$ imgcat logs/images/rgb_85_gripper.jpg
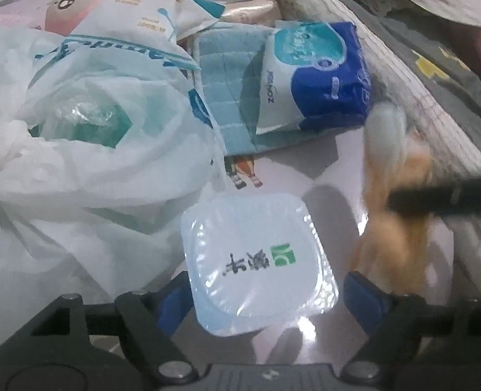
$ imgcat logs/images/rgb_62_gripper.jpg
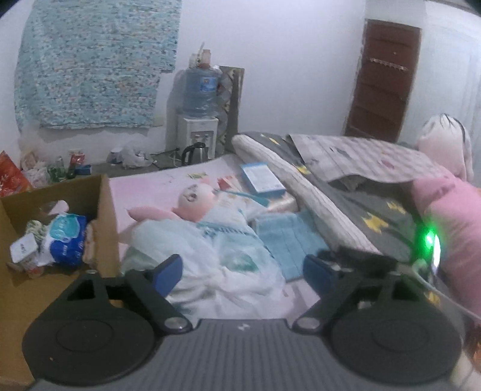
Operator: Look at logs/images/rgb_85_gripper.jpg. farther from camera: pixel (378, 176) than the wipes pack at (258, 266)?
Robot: Yes.
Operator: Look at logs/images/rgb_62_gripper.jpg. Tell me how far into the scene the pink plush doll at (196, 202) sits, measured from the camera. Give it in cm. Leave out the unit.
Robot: 42.7
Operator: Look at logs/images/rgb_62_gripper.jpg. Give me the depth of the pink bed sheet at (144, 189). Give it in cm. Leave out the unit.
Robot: 55.5
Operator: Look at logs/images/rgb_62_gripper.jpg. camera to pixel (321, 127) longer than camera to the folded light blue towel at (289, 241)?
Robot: Yes.
